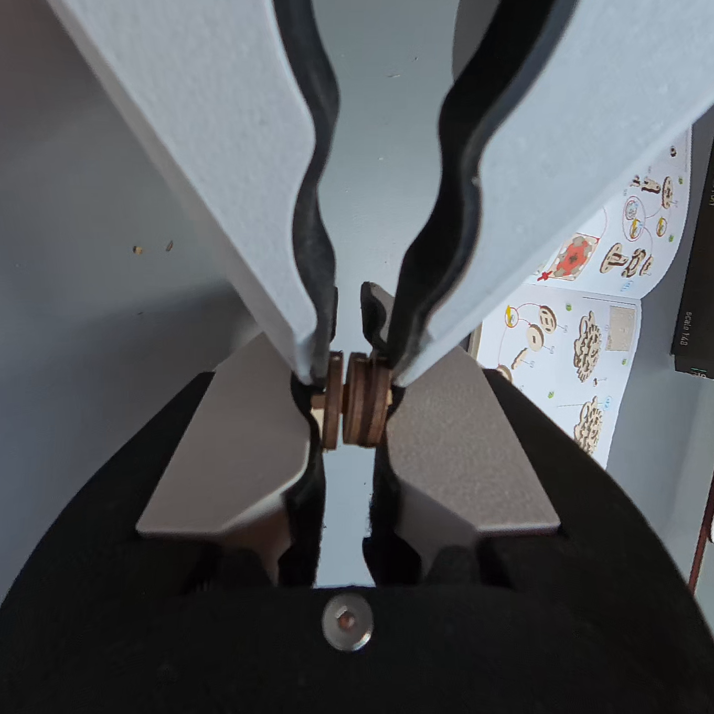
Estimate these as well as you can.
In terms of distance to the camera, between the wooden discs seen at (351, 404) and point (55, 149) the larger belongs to point (55, 149).
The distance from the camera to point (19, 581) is 0.06m.
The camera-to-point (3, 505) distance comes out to 0.12m.
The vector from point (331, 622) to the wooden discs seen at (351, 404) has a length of 0.03m.
